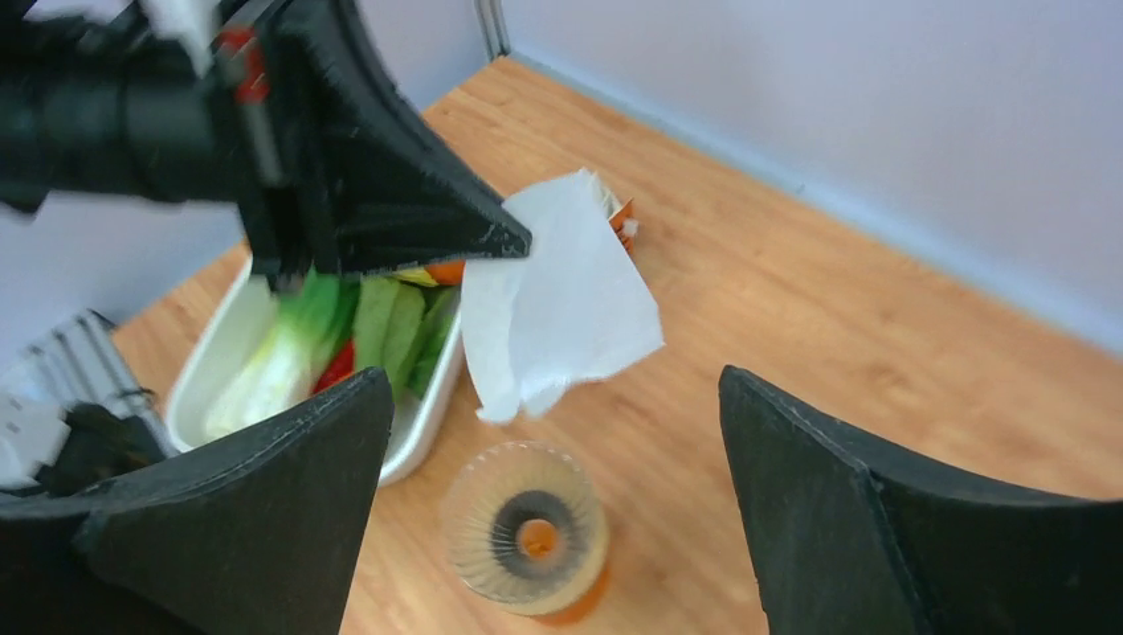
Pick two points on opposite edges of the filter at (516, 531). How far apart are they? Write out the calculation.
Actual size ≈ 10.6 cm
Endpoints: (444, 531), (608, 531)
Size in pixels = 608 - 444 = 164 px
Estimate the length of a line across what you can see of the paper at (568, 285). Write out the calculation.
Actual size ≈ 7.4 cm
Endpoints: (464, 334), (630, 257)
Size in pixels = √((630 - 464)² + (334 - 257)²) = 183 px
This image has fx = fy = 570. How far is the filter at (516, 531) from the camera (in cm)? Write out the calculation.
Depth = focal length × actual size / size in pixels = 570 × 10.6 / 164 = 36.8 cm
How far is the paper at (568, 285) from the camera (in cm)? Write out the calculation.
Depth = focal length × actual size / size in pixels = 570 × 7.4 / 183 = 23.0 cm
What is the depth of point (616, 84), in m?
0.838
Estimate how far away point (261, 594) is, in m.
0.085
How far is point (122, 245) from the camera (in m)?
0.737
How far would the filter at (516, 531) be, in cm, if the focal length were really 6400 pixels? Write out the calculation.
Depth = focal length × actual size / size in pixels = 6400 × 10.6 / 164 = 413.7 cm
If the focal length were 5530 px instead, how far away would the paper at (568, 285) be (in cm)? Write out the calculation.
Depth = focal length × actual size / size in pixels = 5530 × 7.4 / 183 = 223.6 cm
